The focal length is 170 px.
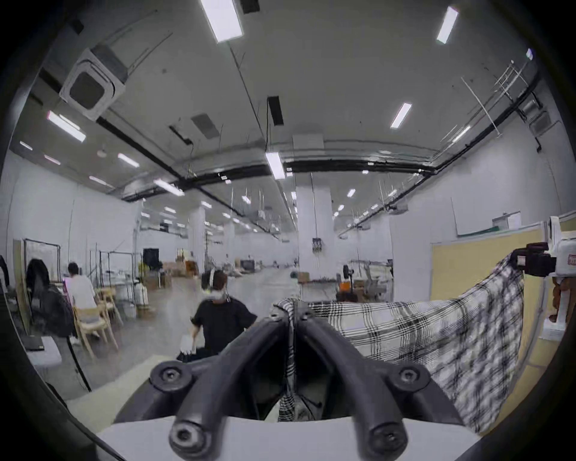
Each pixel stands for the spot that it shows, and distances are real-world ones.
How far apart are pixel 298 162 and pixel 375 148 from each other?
3630 millimetres

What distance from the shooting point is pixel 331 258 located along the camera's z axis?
14.548 ft

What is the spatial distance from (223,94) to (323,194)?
392.5 centimetres

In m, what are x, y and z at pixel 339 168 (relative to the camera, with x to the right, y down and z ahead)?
(1.368, -1.671, 4.207)

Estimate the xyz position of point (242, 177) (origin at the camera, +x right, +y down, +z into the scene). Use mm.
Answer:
(-1298, -1533, 4589)

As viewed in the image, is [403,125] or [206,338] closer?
[206,338]

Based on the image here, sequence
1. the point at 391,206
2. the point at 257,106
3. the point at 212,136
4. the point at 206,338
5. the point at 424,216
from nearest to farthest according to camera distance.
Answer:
the point at 206,338, the point at 424,216, the point at 257,106, the point at 212,136, the point at 391,206

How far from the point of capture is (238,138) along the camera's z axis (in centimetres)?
506.5

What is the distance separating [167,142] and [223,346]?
6.490m

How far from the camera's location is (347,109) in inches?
155.49

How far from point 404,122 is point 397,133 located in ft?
1.996

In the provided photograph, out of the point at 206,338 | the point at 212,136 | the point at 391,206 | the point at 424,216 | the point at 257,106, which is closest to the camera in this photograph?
the point at 206,338

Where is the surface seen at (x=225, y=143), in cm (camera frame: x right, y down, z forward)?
(-220.5, -306.2, 520.3)

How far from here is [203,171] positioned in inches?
178.56

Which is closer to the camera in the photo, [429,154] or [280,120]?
[280,120]

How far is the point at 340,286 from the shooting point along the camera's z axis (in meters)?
4.429

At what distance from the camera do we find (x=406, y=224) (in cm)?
169.4

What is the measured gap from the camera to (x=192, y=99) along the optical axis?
3.076 meters

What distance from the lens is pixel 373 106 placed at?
144.19 inches

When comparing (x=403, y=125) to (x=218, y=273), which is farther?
(x=403, y=125)

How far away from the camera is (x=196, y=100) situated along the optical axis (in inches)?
123.78

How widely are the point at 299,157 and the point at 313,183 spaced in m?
0.905

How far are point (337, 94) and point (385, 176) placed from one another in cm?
568.1
